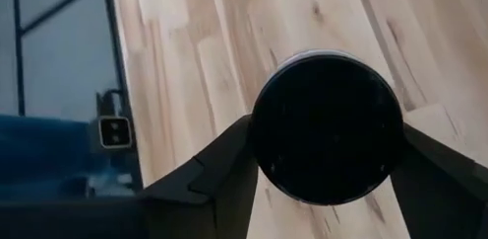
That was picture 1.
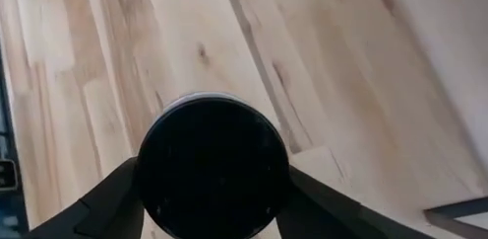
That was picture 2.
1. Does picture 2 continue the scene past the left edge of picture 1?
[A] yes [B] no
[B] no
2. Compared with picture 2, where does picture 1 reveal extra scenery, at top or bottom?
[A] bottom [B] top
[A] bottom
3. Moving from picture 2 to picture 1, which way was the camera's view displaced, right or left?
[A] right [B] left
[B] left
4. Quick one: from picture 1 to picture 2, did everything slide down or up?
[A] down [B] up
[A] down
